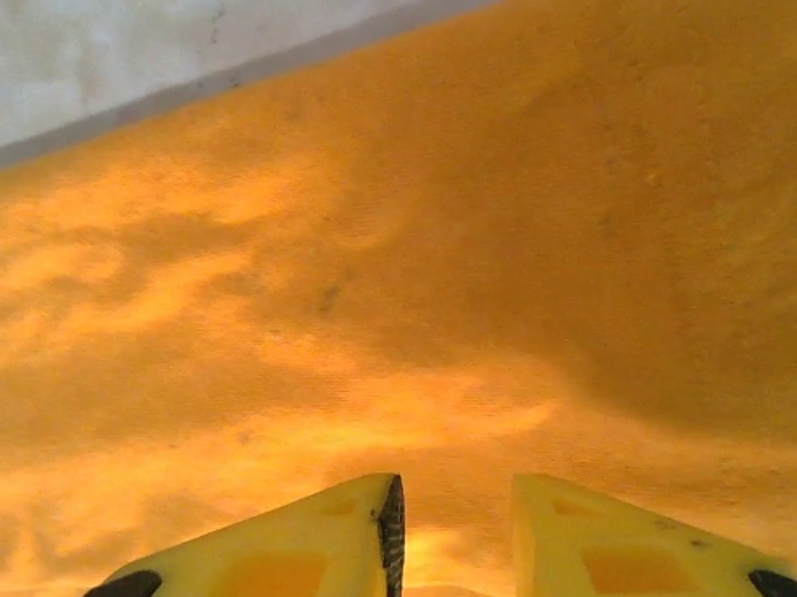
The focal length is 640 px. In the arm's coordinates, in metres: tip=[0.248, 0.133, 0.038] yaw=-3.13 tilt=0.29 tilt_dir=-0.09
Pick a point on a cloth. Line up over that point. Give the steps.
Cloth: at (536, 233)
Going straight down, the gripper lands at: (498, 394)
Offset right in the picture ~ 0.005 m
Offset up in the picture ~ 0.032 m
Picture right, in the arm's axes = (cos(yaw), sin(yaw)) = (cos(-3.13), sin(-3.13)) = (-1.000, -0.012)
Picture up, in the arm's axes = (-sin(yaw), cos(yaw)) = (0.012, -1.000)
Move = offset right * picture right + offset up * picture up = 0.005 * (-1.000, -0.012) + 0.032 * (0.012, -1.000) = (-0.005, -0.032) m
Goal = tip + move = (0.248, 0.133) + (-0.005, -0.032) = (0.243, 0.101) m
Length of the move = sqrt((-0.005)**2 + (-0.032)**2) = 0.032 m
Lined up to begin with (within 0.02 m)? 0.032 >= 0.02, so no
